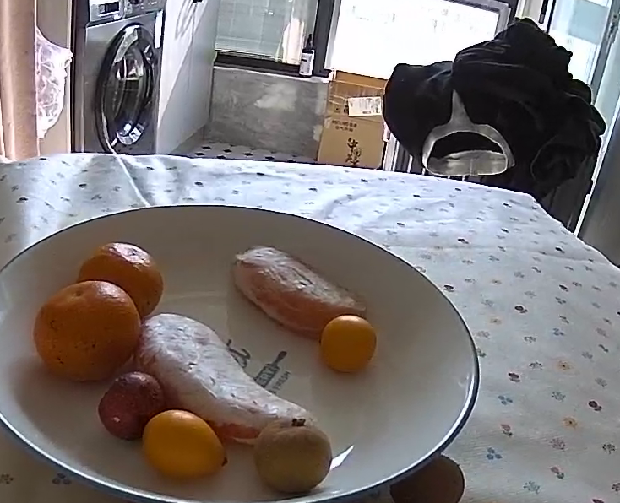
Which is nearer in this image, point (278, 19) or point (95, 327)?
point (95, 327)

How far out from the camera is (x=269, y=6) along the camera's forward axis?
2800 mm

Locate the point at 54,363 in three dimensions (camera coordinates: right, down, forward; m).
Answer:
(-0.102, 0.041, 0.232)

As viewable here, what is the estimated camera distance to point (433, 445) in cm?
20.5

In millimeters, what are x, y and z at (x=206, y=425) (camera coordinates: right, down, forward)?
(-36, 60, 212)

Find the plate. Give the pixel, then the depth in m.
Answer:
[438,319], 0.284 m

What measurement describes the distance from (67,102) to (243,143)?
57.75 inches

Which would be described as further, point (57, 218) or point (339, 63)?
point (339, 63)

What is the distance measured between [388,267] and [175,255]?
0.362ft

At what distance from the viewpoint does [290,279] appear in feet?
0.995

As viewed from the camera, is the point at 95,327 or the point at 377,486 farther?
the point at 95,327

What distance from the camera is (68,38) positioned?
4.929ft

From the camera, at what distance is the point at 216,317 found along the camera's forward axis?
306 mm

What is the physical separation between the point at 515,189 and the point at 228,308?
1035 mm

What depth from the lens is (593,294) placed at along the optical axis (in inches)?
16.29

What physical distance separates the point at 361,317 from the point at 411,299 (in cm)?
2.6

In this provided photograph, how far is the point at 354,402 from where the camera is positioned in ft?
0.871

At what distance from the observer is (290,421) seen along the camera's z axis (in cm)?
21.2
